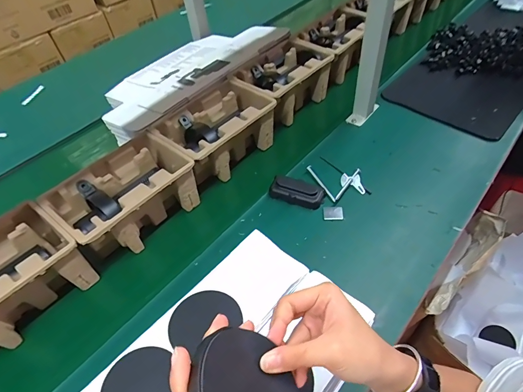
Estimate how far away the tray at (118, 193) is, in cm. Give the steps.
Endpoints: (60, 232), (184, 154)
Real span ~ 26.5 cm
Span in pixels = sqrt((184 - 60)**2 + (232 - 154)**2) = 146 px
Focal length ~ 330 px
Depth = focal length * real span / span in pixels = 330 * 26.5 / 146 = 59.9 cm
